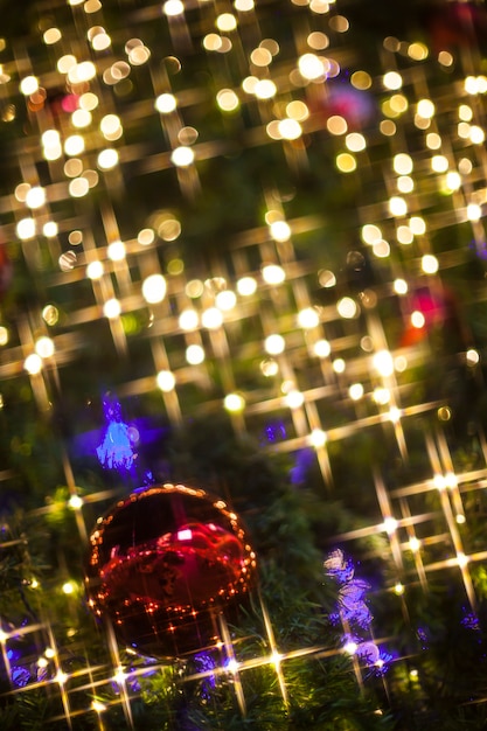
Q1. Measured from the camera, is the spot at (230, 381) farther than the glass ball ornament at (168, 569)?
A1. yep

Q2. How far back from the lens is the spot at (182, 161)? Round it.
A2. 62 cm from the camera.

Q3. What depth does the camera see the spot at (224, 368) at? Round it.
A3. Roughly 60 cm.

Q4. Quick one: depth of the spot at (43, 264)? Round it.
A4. 61 cm from the camera.

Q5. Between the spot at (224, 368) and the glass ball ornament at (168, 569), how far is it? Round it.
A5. Roughly 15 cm.

